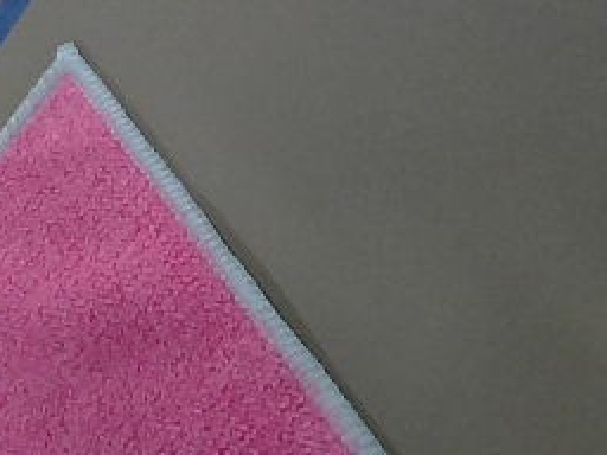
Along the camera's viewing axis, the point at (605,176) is 230 millimeters out.
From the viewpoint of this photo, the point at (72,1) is 308 millimeters away.
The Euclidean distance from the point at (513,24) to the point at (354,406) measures 93 millimeters.
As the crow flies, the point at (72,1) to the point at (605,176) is 159 millimeters.
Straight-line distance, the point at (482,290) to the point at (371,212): 31 millimeters.
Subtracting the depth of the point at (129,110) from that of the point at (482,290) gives -54 millimeters.
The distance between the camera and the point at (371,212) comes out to 257 millimeters.
